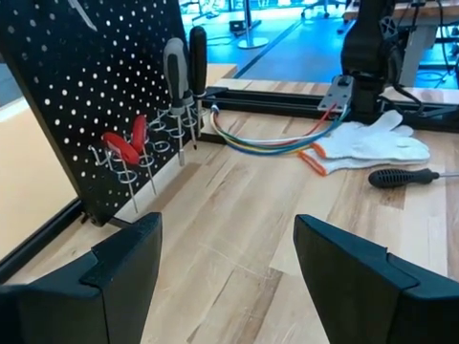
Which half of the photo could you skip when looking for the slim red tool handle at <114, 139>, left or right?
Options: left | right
right
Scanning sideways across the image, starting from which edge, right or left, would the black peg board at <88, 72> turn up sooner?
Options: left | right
left
